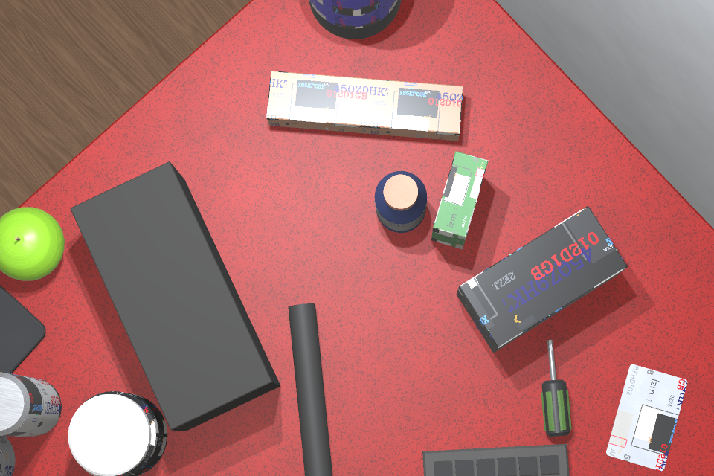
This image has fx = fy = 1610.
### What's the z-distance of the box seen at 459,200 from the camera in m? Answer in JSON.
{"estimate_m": 1.41}

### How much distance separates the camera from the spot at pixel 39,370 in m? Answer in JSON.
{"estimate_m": 1.49}

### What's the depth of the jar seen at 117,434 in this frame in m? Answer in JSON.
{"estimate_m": 1.38}

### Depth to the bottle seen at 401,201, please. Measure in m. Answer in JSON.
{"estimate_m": 1.40}

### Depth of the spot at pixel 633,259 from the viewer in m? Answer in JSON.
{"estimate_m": 1.48}

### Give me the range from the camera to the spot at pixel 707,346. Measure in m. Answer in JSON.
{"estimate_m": 1.47}

